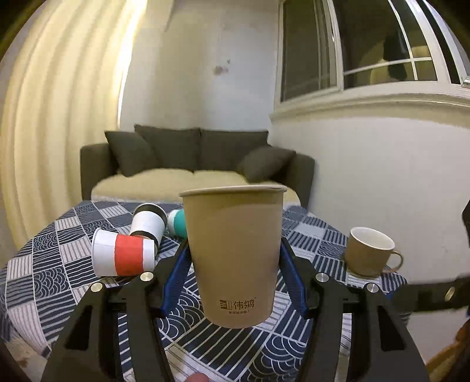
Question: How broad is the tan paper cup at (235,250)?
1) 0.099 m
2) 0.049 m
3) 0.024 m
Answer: 2

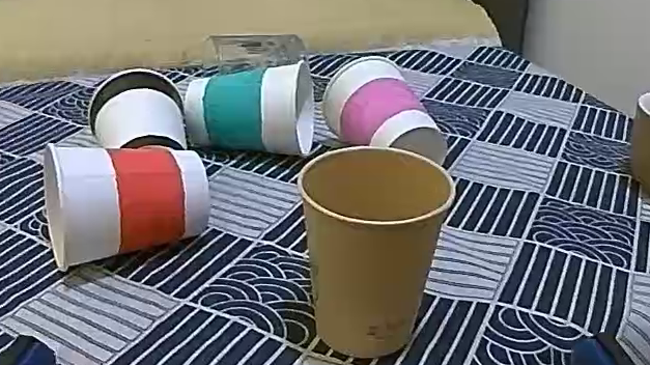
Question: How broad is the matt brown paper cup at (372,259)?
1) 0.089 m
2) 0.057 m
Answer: 2

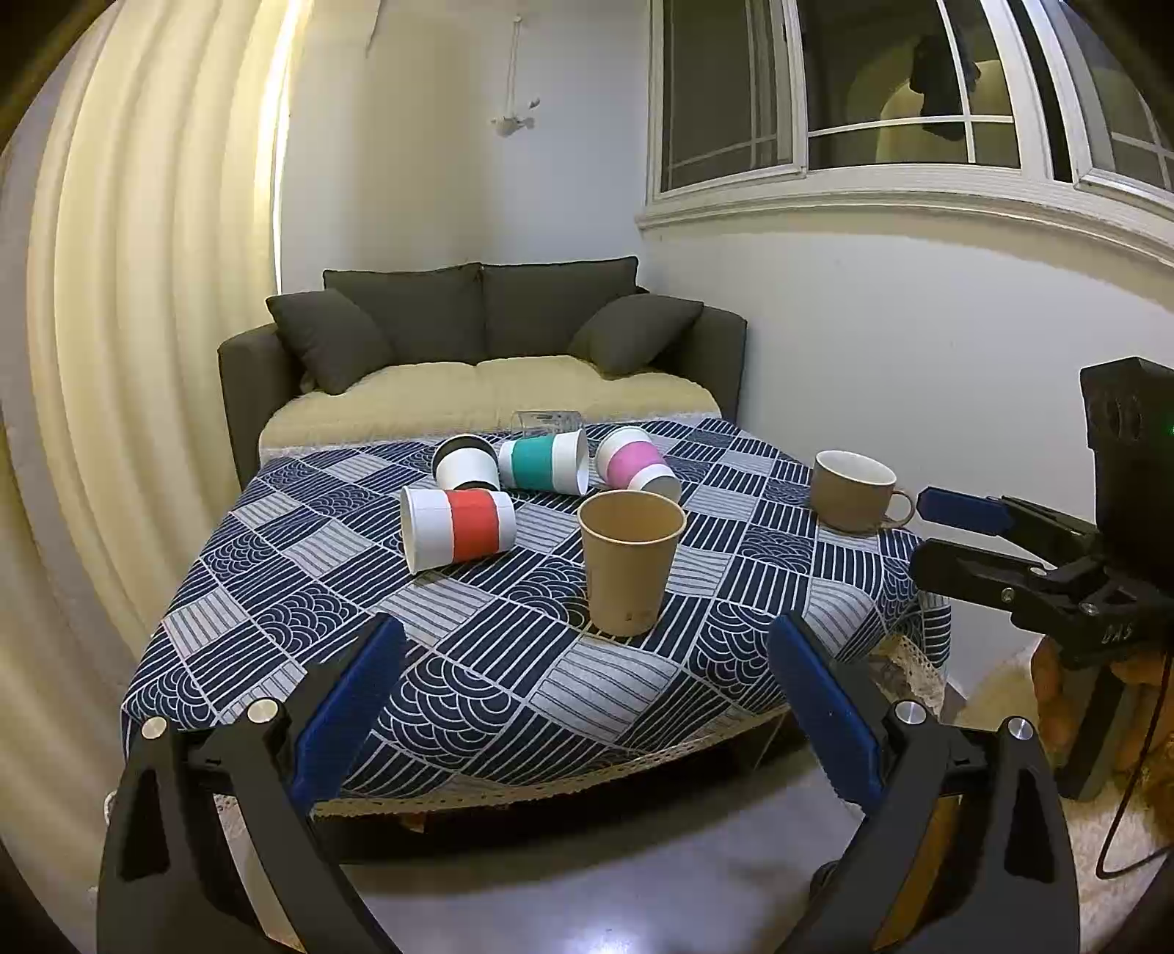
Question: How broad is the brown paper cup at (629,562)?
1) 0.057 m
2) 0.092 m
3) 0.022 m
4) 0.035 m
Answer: 1

